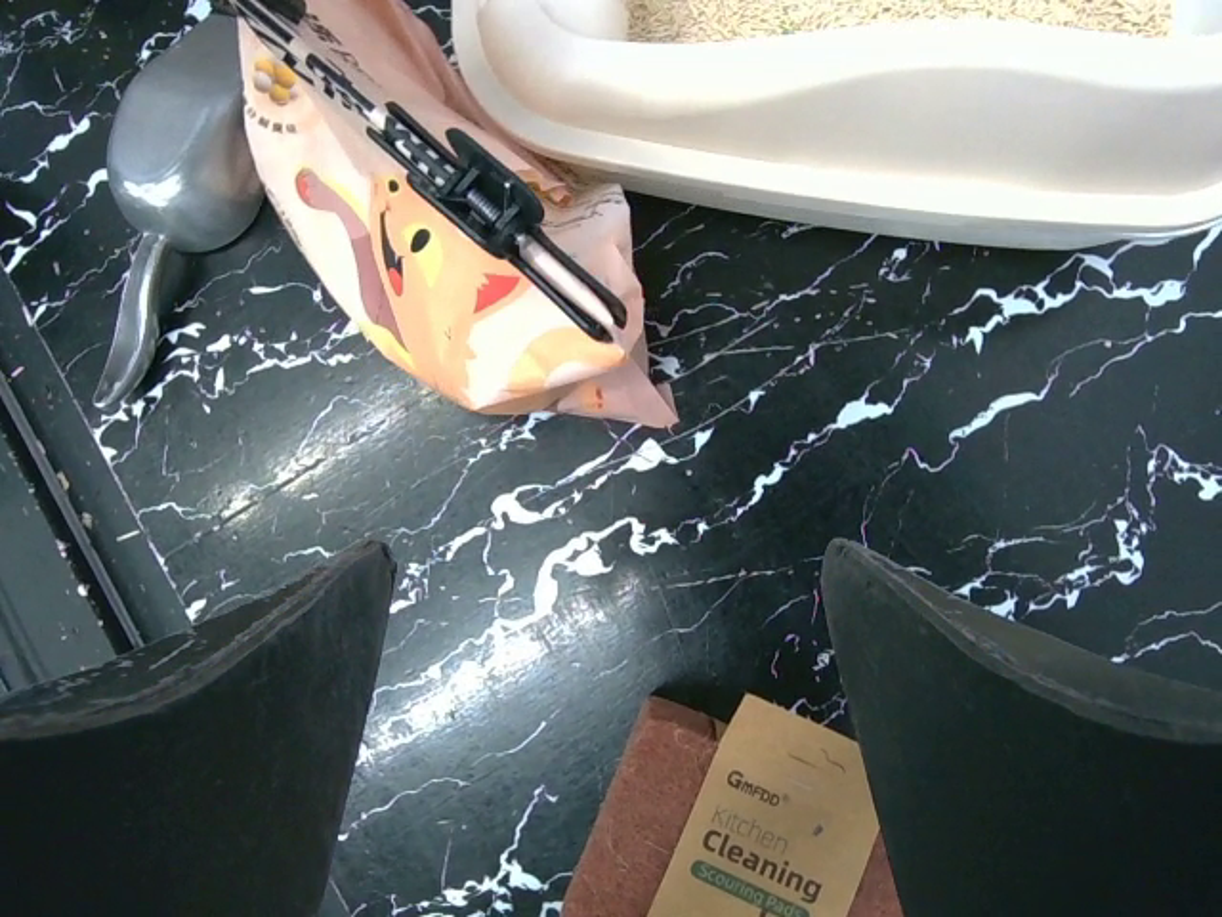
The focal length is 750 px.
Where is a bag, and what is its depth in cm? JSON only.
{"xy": [447, 310], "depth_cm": 28.9}
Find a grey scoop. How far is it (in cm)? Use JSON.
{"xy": [184, 180], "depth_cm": 37.9}
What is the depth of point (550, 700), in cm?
38.0
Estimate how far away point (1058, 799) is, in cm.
7.1
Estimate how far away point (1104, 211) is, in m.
0.290
